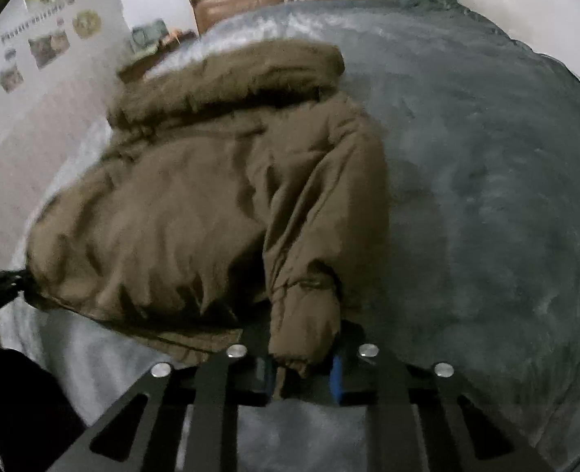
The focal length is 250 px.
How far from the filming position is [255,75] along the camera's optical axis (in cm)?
29.4

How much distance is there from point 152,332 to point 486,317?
252 millimetres

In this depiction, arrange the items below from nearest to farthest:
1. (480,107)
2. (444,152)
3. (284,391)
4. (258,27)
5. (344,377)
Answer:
(344,377) → (284,391) → (444,152) → (480,107) → (258,27)

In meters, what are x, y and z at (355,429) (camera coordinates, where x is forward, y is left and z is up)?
(0.114, -0.037, -0.115)

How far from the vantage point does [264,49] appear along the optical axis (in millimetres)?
325

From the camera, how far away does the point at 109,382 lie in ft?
0.508

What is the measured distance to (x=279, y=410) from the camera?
0.131 meters

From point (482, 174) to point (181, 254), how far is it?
283 millimetres

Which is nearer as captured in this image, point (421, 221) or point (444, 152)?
point (421, 221)

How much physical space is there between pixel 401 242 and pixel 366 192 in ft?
0.258

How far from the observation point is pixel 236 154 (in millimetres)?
204

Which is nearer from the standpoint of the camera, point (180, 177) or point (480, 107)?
point (180, 177)

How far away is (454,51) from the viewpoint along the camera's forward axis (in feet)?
1.274

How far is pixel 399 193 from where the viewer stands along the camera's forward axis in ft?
0.666

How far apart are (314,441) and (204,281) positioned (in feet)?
0.401

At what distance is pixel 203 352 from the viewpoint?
0.516 feet

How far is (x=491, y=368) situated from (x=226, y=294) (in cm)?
18.1

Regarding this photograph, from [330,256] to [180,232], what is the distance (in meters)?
0.115

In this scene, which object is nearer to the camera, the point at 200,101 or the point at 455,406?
the point at 455,406

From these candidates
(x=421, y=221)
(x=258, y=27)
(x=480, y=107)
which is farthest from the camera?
(x=258, y=27)

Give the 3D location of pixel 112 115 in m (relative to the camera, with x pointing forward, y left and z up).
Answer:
(0.343, 0.334, 0.224)

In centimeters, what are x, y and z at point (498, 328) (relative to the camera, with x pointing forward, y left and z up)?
(11.9, -14.3, -6.4)

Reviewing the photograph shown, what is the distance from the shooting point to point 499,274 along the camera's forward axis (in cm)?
14.0
